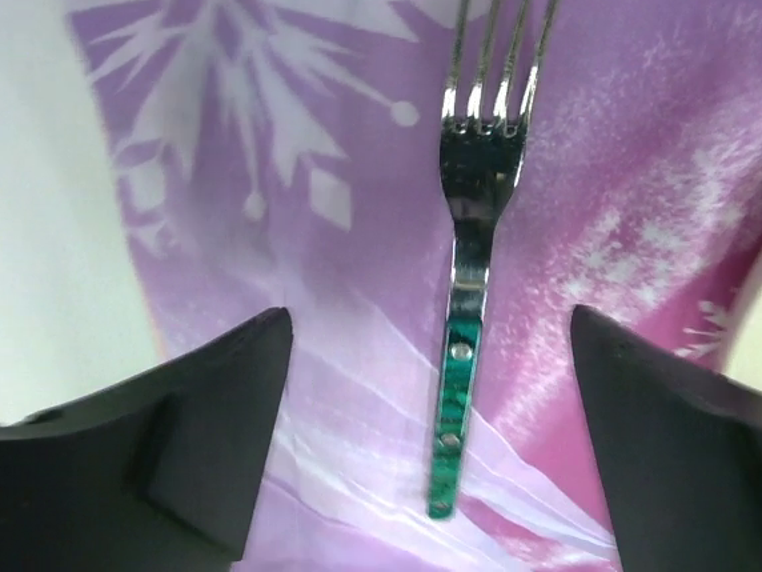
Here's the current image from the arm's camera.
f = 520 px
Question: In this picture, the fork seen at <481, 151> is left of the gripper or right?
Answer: Right

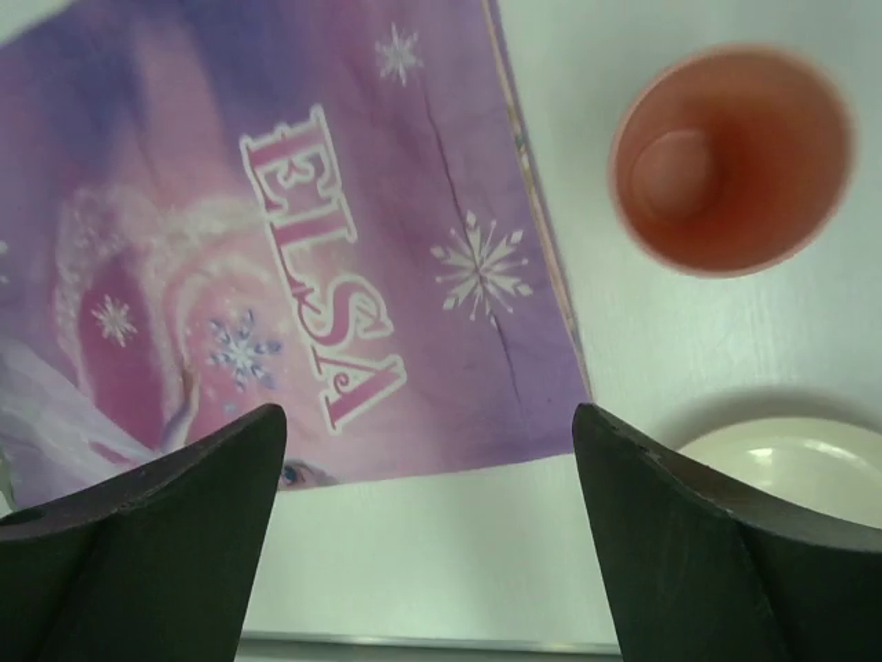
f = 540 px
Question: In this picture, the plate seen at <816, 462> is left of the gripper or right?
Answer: Right

